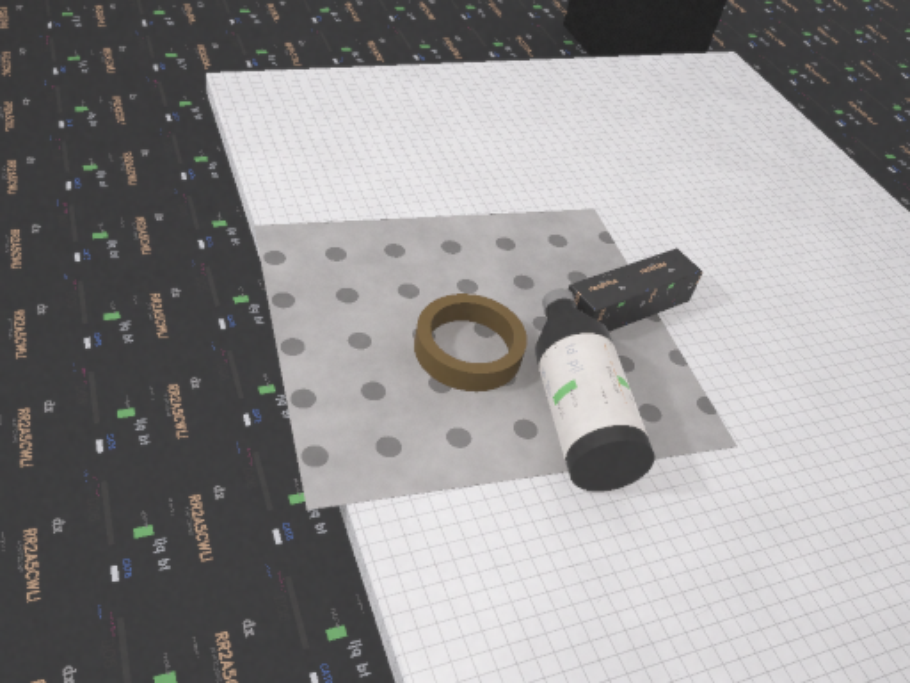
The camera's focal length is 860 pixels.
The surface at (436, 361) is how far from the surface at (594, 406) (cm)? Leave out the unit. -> 14.7
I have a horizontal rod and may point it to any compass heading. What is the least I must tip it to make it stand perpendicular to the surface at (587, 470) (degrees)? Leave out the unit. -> 0
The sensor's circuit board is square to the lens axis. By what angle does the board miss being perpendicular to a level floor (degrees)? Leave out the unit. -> 45
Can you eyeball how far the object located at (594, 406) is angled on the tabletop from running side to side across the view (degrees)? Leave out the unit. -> 81
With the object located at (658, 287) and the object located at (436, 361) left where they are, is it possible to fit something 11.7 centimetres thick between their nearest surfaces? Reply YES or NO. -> NO.
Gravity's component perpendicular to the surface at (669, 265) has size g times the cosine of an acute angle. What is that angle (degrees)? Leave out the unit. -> 0
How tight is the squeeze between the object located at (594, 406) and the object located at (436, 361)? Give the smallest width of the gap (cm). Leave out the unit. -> 0.8
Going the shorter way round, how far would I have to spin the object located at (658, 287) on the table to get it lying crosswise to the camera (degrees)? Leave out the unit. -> 33
